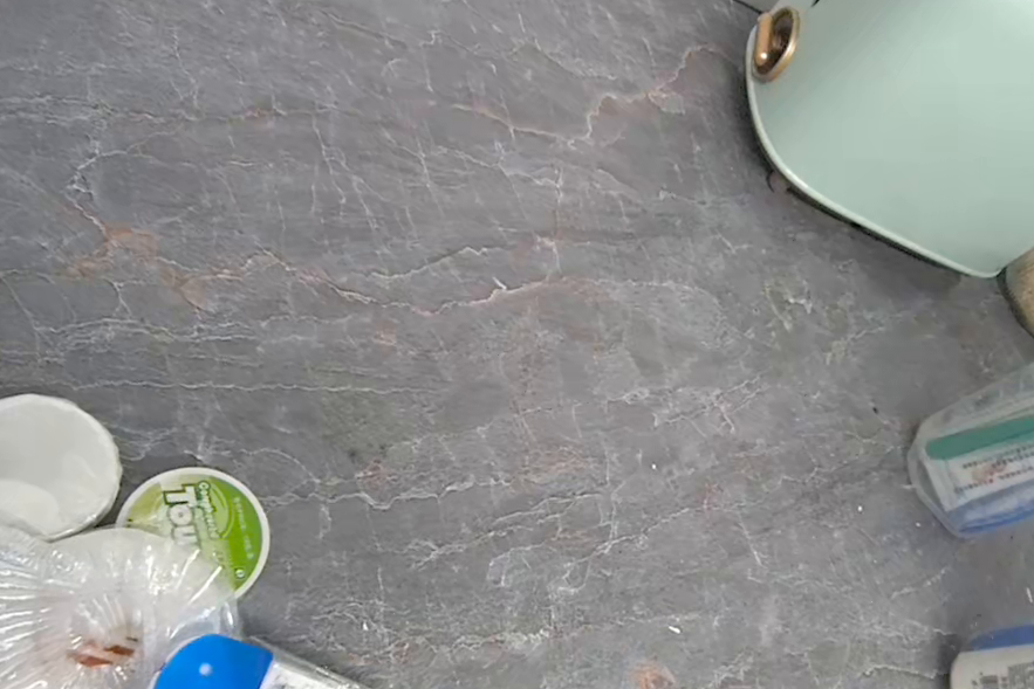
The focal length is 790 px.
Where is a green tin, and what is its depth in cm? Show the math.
Position in the image: (196, 526)
Opposite edges: (144, 482), (266, 558)
Size in pixels = √((266 − 144)² + (558 − 482)²) = 144 px
True size ≈ 4.5 cm
Depth = focal length × true size ÷ size in pixels = 790 × 4.5 ÷ 144 = 24.7 cm
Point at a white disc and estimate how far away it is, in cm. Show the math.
Position in the image: (29, 464)
Opposite edges: (30, 393), (30, 532)
Size in pixels = 532 − 393 = 139 px
True size ≈ 4.2 cm
Depth = focal length × true size ÷ size in pixels = 790 × 4.2 ÷ 139 = 23.9 cm
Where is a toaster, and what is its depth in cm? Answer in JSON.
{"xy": [956, 52], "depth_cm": 39.3}
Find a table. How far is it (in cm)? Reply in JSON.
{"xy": [555, 357], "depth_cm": 36.4}
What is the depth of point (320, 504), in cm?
28.8
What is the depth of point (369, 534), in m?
0.293
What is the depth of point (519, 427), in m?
0.341
